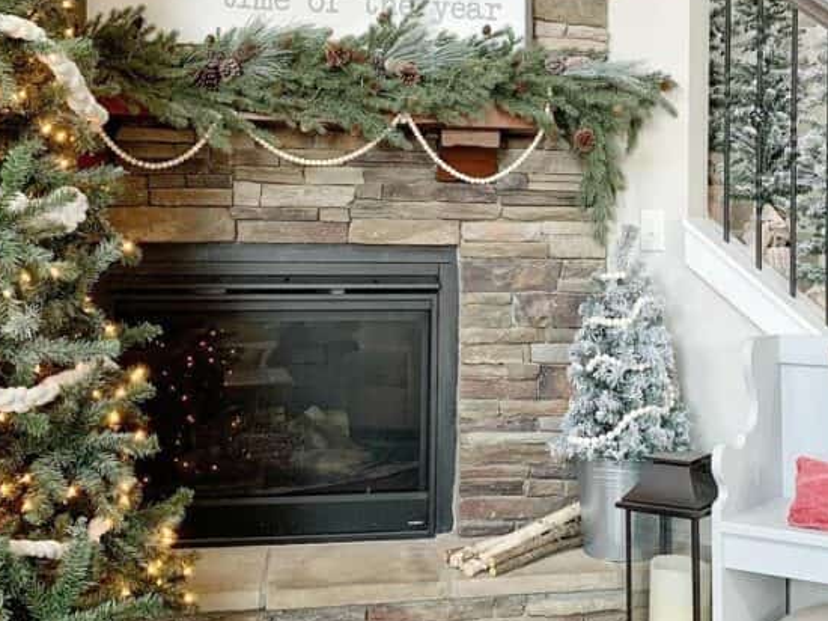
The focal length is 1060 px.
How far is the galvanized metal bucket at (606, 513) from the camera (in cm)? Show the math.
Endpoints: (617, 461), (617, 563)
Actual span ≈ 27.1 cm
Span in pixels = 563 − 461 = 102 px
Depth = focal length × actual span ÷ span in pixels = 1060 × 27.1 ÷ 102 = 281.6 cm
